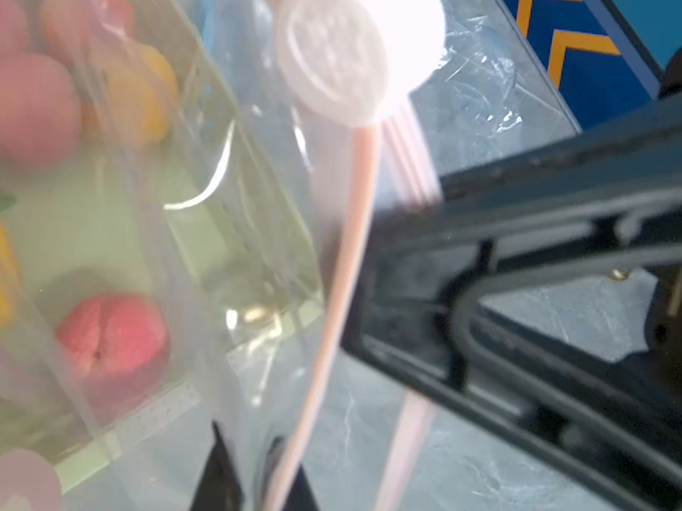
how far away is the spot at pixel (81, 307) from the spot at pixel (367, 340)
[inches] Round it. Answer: Somewhere around 10in.
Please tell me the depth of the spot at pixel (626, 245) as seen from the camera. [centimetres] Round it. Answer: 7cm or so.
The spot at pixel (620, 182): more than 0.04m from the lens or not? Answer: Yes.
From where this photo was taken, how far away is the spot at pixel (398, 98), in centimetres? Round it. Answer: About 7cm from the camera.
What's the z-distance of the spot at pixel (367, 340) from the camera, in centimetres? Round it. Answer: I'd estimate 7cm.
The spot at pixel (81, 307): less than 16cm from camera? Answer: No.
